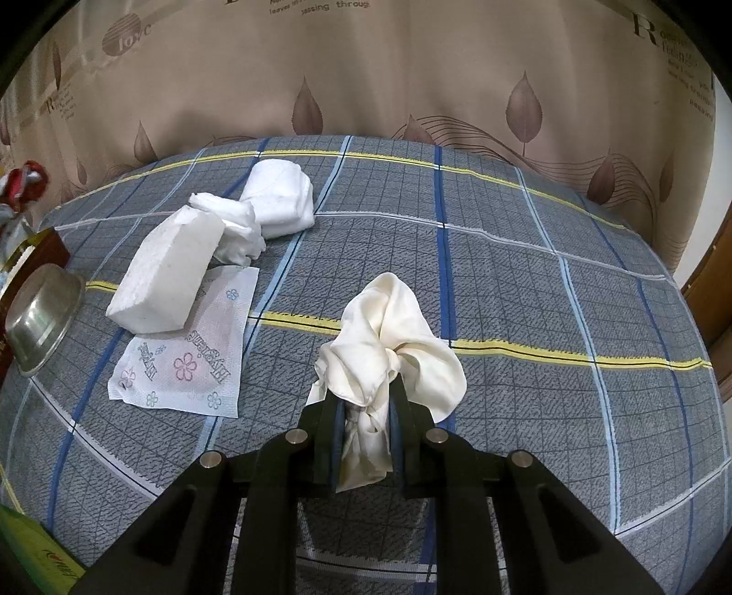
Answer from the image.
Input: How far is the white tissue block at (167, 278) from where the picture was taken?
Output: Maybe 0.108 metres.
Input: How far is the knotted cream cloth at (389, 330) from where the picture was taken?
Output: Maybe 0.113 metres.
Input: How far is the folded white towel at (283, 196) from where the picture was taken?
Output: Maybe 0.186 metres.
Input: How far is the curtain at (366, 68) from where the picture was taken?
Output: Maybe 0.225 metres.
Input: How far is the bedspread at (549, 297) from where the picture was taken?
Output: Maybe 0.165 metres.
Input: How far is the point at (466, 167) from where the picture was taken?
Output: Maybe 0.270 metres.
